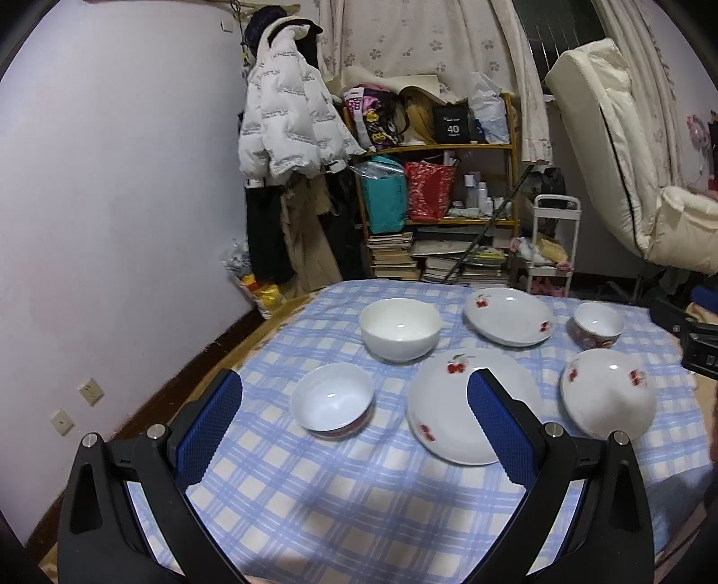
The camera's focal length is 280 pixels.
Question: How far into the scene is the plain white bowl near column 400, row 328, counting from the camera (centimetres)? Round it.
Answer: That's 49cm.

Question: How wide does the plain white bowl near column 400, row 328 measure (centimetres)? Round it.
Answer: Approximately 13cm.

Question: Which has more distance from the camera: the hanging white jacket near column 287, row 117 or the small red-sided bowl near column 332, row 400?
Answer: The hanging white jacket is further.

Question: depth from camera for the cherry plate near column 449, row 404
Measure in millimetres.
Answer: It's 347mm away.

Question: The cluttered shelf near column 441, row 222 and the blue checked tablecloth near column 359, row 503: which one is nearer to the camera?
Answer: The blue checked tablecloth, it seems.

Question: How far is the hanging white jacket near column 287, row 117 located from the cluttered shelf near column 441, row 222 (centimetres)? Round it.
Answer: Best guess: 74cm.

